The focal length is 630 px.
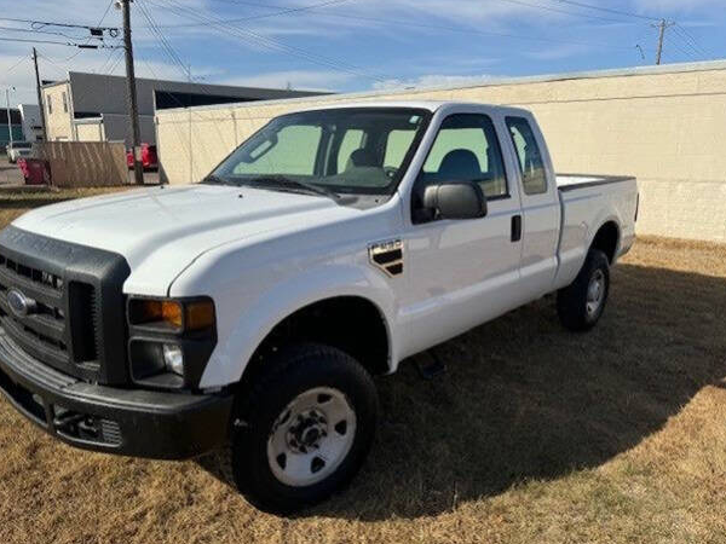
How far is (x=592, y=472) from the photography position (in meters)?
3.40

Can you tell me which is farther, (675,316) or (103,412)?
(675,316)

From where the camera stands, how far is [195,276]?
7.86ft

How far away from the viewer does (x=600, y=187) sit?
218 inches

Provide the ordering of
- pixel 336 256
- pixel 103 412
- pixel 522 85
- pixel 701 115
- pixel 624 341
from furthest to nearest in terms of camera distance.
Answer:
1. pixel 522 85
2. pixel 701 115
3. pixel 624 341
4. pixel 336 256
5. pixel 103 412

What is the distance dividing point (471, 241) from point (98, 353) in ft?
7.20

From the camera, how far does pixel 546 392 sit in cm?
447

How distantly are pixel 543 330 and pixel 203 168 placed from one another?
57.4 feet

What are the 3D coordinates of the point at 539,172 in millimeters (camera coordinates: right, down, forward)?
(1297, -736, 4684)

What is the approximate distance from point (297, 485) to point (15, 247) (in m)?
1.74

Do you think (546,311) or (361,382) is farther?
(546,311)

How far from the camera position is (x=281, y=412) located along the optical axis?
2756 millimetres

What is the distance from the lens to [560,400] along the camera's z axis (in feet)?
14.2

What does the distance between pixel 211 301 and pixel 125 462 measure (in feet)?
4.88

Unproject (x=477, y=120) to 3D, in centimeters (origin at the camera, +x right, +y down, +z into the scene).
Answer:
(76, -101, 421)

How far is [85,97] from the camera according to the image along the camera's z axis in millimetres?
41013

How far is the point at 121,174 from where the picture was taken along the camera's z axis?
2428cm

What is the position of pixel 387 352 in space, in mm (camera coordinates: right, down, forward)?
(132, 428, 3361)

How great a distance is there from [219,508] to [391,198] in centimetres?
176

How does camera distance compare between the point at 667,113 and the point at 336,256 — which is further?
the point at 667,113

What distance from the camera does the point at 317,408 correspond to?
3.01 metres

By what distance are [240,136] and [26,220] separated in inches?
665

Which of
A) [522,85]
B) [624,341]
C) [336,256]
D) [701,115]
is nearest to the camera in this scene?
[336,256]
